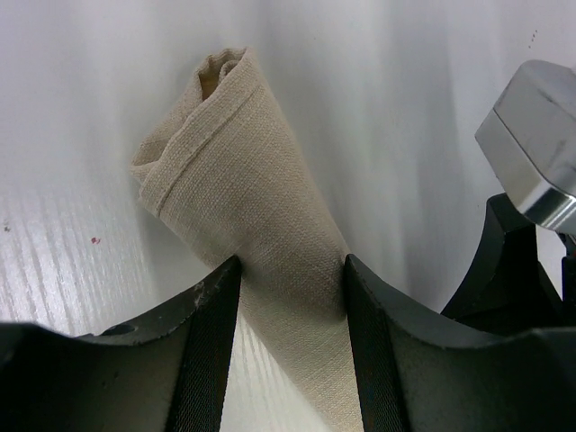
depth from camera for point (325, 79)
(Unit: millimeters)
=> 174
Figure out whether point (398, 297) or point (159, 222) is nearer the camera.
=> point (398, 297)
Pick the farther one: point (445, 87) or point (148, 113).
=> point (445, 87)
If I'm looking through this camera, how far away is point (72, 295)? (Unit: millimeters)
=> 139
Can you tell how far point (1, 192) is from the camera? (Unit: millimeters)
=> 127
